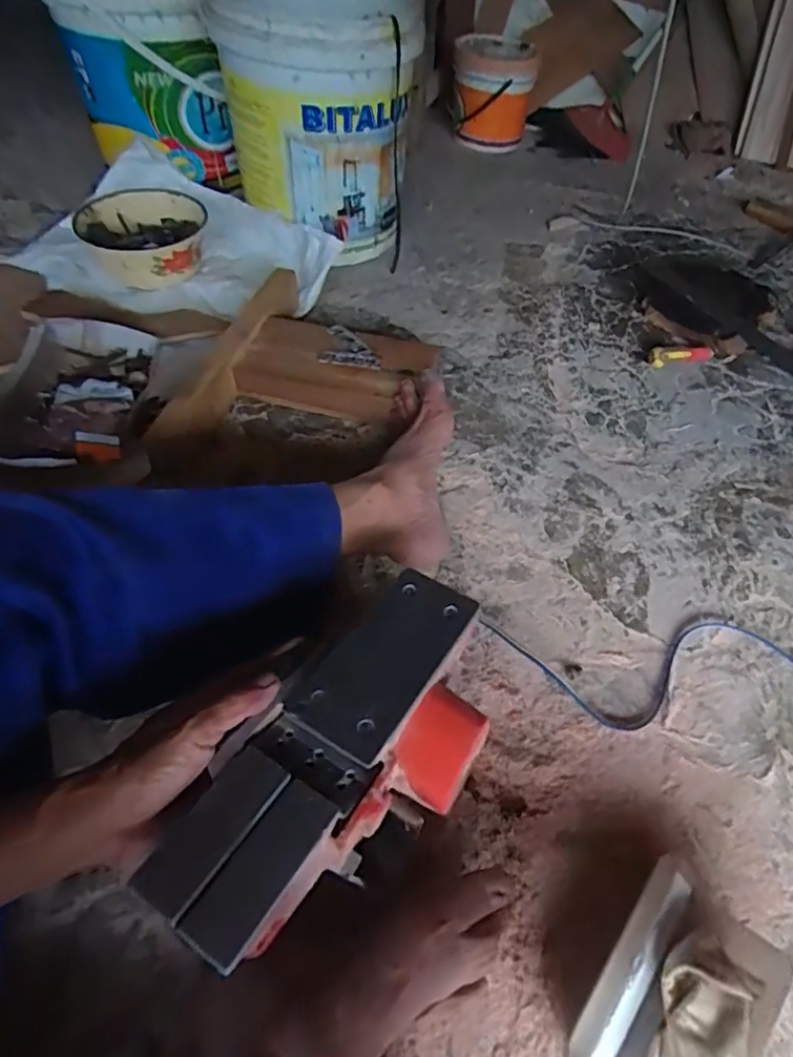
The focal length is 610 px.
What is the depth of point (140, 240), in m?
0.91
